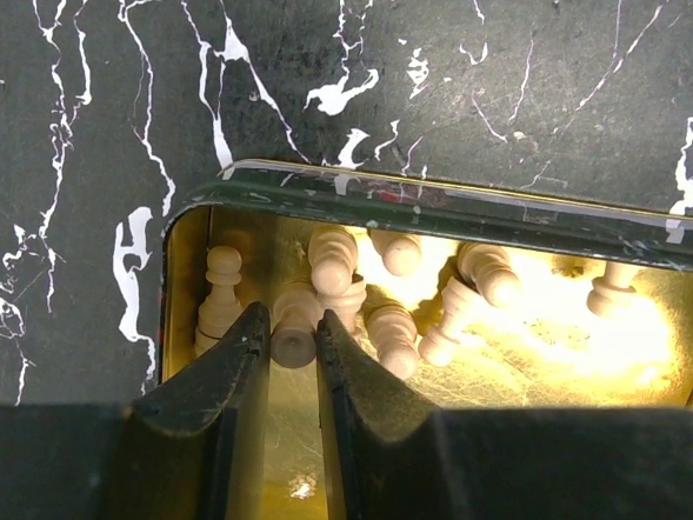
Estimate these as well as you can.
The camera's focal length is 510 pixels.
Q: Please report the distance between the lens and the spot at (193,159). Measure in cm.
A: about 16.3 centimeters
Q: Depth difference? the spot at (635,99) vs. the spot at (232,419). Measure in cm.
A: about 8.9 centimeters
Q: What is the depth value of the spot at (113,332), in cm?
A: about 18.3 centimeters
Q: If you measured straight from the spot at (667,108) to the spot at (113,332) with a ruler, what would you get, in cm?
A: about 19.7 centimeters
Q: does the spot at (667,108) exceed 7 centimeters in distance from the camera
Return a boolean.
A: true
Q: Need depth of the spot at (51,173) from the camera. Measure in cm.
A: about 16.5 centimeters
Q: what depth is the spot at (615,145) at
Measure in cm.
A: about 16.2 centimeters
